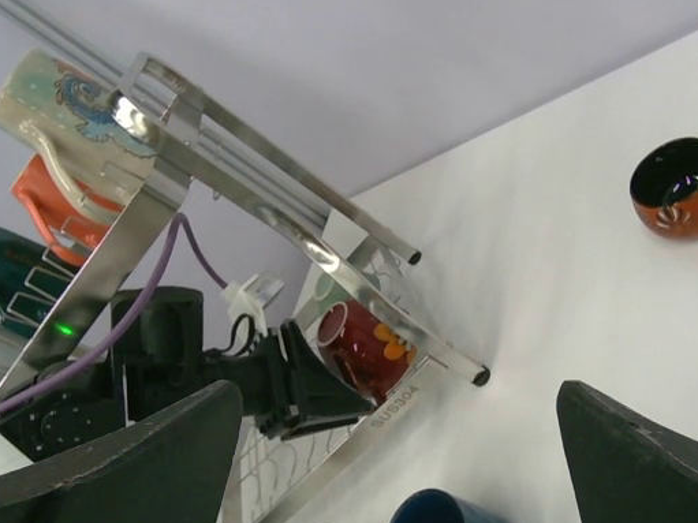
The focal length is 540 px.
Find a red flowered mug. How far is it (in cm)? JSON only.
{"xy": [361, 347], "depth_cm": 56.8}
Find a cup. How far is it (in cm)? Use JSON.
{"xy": [686, 179], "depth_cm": 48.1}
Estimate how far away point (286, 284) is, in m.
1.043
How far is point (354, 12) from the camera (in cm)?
68.4
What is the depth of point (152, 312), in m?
0.420
